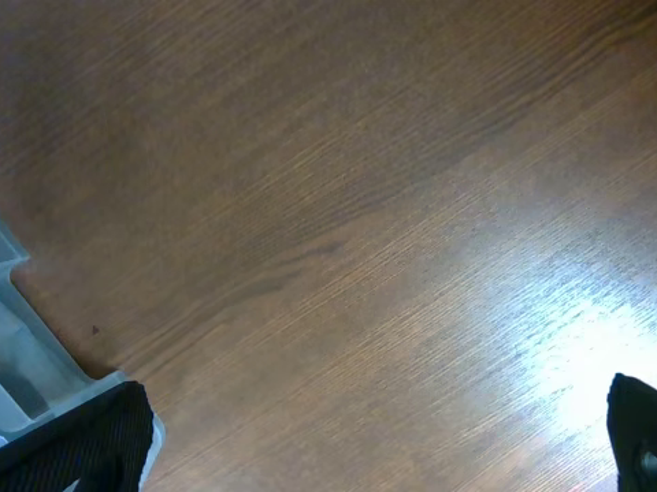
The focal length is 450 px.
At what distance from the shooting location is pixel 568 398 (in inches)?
13.54

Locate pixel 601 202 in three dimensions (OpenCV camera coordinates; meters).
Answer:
(0.211, -0.033, 0.326)

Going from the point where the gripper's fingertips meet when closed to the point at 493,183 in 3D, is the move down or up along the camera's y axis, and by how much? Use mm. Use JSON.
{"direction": "up", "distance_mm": 81}

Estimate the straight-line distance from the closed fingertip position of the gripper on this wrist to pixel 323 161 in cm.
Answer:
25.0

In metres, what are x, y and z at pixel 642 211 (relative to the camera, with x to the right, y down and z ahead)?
(0.245, -0.027, 0.327)

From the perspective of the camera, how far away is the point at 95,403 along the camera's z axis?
0.275 ft

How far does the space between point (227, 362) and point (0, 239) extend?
18.2cm

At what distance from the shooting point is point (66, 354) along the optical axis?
341 mm

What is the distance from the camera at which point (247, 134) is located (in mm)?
324

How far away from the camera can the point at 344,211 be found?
12.97 inches

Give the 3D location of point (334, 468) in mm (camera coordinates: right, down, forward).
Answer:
(5, 177, 352)

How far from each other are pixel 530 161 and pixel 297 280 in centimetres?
19.7

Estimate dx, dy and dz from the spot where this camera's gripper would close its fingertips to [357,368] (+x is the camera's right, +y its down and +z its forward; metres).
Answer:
(0.016, 0.060, 0.248)

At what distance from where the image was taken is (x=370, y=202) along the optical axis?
1.078 feet

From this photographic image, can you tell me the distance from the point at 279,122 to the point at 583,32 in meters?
0.235

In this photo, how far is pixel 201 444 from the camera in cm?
35.1

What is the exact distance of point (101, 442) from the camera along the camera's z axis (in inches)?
3.24

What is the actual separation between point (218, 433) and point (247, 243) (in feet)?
0.492

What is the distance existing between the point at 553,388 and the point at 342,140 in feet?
0.845

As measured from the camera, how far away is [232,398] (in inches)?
13.63

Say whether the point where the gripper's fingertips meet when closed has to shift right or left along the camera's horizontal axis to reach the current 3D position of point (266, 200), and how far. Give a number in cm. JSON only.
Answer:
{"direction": "left", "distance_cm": 5.2}

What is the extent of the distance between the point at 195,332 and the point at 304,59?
216 mm
